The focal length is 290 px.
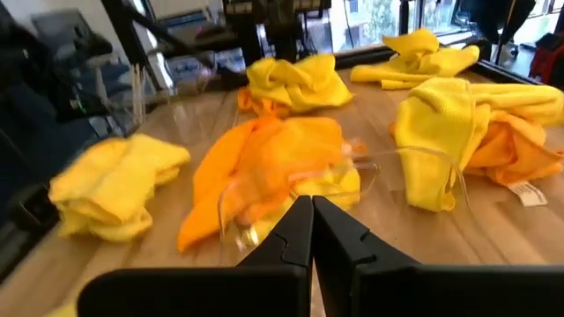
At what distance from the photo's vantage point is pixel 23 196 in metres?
0.367

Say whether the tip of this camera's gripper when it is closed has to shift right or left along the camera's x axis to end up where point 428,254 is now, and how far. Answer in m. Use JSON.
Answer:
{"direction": "right", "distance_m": 0.120}

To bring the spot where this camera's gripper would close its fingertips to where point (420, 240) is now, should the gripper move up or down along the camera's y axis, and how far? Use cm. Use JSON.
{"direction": "down", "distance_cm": 6.0}

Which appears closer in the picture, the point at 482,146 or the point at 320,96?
the point at 482,146

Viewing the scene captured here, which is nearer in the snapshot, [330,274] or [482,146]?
[330,274]

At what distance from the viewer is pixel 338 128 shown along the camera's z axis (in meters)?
0.416

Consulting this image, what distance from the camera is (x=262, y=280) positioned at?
0.034 meters

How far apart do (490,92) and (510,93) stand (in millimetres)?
18

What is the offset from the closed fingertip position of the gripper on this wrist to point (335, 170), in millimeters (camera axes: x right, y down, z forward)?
(46, -5, 223)

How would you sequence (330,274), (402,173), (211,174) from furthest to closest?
(211,174) > (402,173) > (330,274)

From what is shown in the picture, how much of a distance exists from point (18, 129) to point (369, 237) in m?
0.959

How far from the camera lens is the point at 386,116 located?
486 millimetres

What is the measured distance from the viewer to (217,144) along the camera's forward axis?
17.22 inches

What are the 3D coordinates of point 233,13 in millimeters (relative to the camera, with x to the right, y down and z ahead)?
(-102, -276, 540)

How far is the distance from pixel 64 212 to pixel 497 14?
368.6 cm

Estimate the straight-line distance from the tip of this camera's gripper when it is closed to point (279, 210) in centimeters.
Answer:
19.9

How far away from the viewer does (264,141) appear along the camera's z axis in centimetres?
37.6

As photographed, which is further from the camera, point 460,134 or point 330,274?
point 460,134

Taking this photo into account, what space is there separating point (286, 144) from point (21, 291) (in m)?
0.335

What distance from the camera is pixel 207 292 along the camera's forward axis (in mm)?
35

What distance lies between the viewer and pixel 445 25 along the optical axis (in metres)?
3.210

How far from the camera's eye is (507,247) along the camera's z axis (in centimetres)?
25.1

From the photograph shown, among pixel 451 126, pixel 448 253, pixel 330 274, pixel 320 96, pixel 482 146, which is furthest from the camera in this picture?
pixel 320 96

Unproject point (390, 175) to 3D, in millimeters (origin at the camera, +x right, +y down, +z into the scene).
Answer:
(131, 21, 359)

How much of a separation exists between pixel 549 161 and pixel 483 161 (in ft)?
0.169

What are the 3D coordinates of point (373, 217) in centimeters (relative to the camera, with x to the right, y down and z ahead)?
(9.3, 6.4, 30.7)

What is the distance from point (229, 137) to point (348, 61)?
0.445 meters
